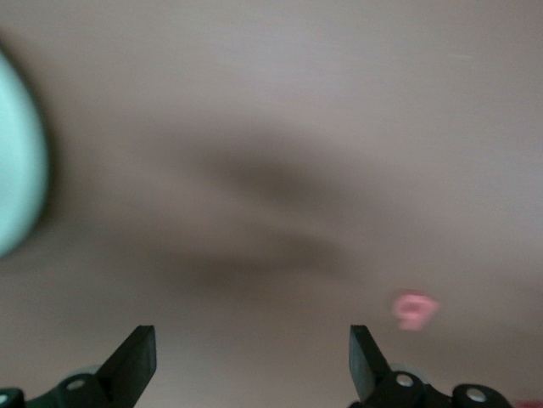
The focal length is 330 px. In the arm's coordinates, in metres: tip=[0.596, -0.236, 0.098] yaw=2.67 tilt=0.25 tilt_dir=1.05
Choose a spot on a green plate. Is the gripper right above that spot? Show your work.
Green plate: pixel (23, 146)
Spot straight below the gripper: (262, 242)
Gap right in the picture ≈ -0.163 m
Gap up in the picture ≈ 0.082 m
Picture right, in the arm's axes = (cos(yaw), sin(yaw)) = (cos(2.67), sin(2.67)) = (-0.891, 0.454)
Picture up, in the arm's axes = (-sin(yaw), cos(yaw)) = (-0.454, -0.891)
Move = gap right · picture right + gap up · picture up = -0.163 · (-0.891, 0.454) + 0.082 · (-0.454, -0.891) = (0.108, -0.147) m
Target = tip + move = (0.596, -0.236) + (0.108, -0.147) = (0.704, -0.383) m
Distance to move = √(0.108² + (-0.147)²) = 0.182 m
Lined up (within 0.02 m)? 0.182 ≥ 0.02, so no
